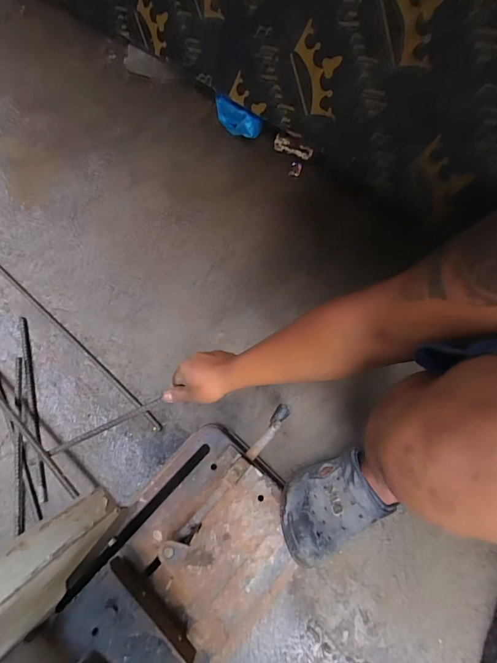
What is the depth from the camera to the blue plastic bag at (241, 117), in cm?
85.5
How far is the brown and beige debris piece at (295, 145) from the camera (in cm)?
85.2
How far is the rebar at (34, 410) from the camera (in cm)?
71.5
